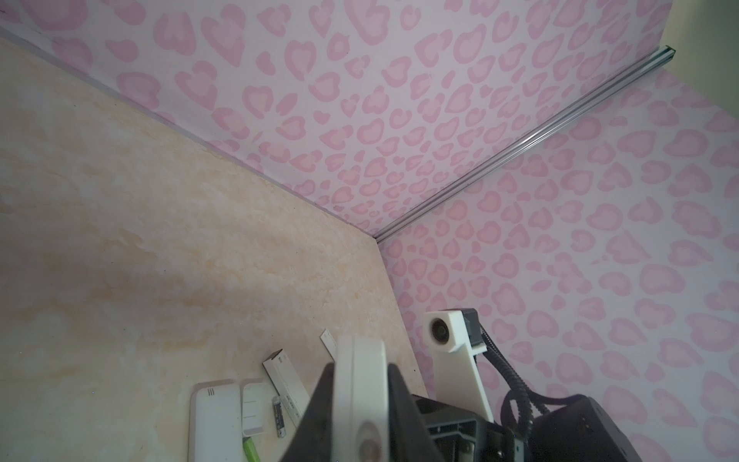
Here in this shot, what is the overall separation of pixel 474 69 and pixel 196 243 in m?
0.661

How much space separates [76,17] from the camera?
348 millimetres

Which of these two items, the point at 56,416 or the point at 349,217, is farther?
the point at 349,217

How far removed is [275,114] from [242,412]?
49.0 cm

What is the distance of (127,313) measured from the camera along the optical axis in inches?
11.21

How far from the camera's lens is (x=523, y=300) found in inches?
29.16

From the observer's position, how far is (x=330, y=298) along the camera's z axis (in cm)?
59.3

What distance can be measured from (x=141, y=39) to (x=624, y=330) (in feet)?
3.606

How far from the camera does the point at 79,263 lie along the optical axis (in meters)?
0.272

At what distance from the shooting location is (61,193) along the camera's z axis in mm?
289

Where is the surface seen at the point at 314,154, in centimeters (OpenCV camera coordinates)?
(-11.3, -17.7, 64.5)

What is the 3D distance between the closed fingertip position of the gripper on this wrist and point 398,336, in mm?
732

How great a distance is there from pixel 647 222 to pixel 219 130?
1019mm

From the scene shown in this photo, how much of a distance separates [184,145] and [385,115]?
1.387 ft

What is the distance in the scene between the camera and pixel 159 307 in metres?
0.312

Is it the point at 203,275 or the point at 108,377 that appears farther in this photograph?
the point at 203,275

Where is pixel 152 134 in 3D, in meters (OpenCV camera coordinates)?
(-0.337, -0.148, 0.421)

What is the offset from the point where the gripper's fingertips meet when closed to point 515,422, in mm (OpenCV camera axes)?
(127, 94, 114)

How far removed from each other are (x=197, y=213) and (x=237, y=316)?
16.8cm

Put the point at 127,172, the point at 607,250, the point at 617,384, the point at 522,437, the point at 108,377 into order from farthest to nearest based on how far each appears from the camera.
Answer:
the point at 607,250 → the point at 617,384 → the point at 127,172 → the point at 108,377 → the point at 522,437

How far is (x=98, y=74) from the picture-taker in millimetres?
398

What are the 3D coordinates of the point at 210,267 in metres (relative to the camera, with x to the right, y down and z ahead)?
(-0.225, 0.052, 0.391)

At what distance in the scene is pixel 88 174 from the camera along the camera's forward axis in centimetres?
31.9

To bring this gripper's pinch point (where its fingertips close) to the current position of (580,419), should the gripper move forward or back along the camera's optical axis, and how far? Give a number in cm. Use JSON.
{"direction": "forward", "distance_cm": 11.1}

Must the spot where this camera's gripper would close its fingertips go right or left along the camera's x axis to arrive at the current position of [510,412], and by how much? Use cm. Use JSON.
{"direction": "right", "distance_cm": 12.8}

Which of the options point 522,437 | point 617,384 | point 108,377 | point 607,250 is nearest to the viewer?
point 522,437
